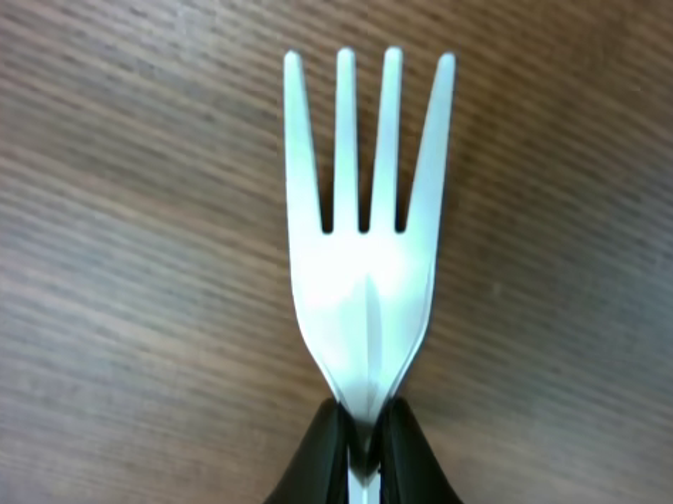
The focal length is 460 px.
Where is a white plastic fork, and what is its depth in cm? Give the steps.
Position in the image: (362, 271)
Edge pixels: (288, 236), (438, 236)
Apparent size = 438 - 288 = 150 px
Physical size ~ 2.8 cm
Depth = focal length * physical size / apparent size = 460 * 2.8 / 150 = 8.6 cm
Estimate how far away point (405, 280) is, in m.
0.089
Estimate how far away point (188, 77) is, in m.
0.078
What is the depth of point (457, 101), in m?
0.079
